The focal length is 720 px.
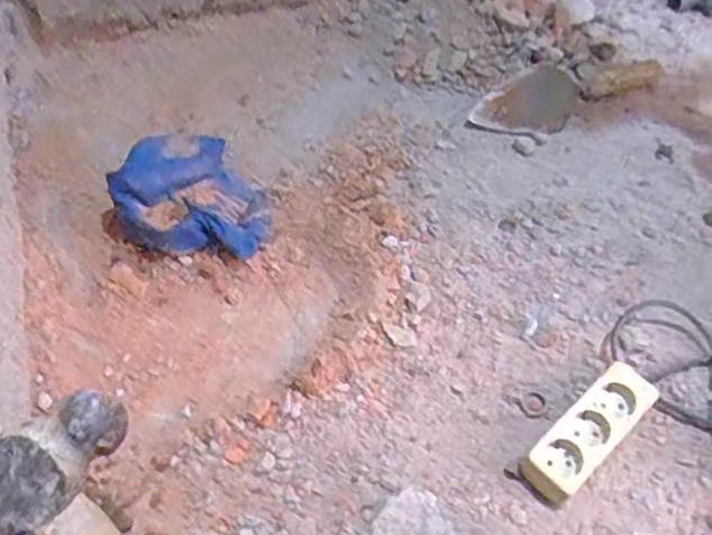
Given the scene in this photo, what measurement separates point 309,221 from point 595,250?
358 mm

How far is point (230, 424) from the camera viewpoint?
0.748m

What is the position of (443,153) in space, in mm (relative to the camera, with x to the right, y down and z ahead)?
(120, -157, 985)

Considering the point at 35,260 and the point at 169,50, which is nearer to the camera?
the point at 35,260

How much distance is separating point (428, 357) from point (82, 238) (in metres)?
0.459

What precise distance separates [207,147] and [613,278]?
0.522m

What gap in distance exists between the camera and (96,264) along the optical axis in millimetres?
865

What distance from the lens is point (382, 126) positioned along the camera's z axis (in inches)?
40.21

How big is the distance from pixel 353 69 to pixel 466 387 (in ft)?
1.801

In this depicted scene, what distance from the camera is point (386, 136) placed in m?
1.008

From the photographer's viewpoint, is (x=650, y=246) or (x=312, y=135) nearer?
(x=650, y=246)

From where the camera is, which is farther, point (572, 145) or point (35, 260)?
point (572, 145)

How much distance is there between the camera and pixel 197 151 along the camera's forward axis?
872 mm

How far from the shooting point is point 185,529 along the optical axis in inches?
26.76

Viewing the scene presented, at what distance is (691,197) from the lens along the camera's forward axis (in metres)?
0.930

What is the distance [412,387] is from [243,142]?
17.72 inches

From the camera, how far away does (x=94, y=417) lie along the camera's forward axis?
0.288 meters

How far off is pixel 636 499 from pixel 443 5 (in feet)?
2.439

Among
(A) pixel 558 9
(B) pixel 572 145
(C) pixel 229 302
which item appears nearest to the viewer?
(C) pixel 229 302

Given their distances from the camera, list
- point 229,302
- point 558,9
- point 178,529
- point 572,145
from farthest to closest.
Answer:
point 558,9 → point 572,145 → point 229,302 → point 178,529

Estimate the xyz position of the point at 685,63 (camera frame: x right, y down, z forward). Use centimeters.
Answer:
(49.8, -30.8, 108.0)

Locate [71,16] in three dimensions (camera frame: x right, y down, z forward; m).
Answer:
(-0.413, -0.364, 1.037)

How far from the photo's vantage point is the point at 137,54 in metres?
1.090
